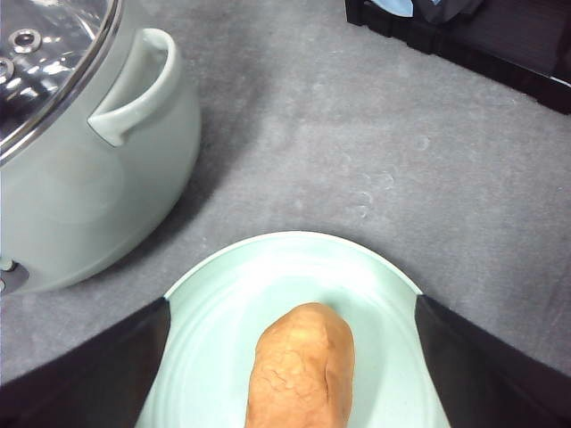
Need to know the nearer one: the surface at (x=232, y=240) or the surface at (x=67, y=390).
the surface at (x=67, y=390)
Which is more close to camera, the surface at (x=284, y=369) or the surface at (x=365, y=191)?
the surface at (x=284, y=369)
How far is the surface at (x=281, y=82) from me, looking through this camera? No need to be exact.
roughly 15 in
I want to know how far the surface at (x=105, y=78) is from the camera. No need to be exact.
roughly 9 in
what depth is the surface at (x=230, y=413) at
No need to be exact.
roughly 10 in
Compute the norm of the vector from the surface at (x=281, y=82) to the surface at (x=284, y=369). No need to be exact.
roughly 10 in
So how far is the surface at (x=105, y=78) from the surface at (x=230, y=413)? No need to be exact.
roughly 8 in
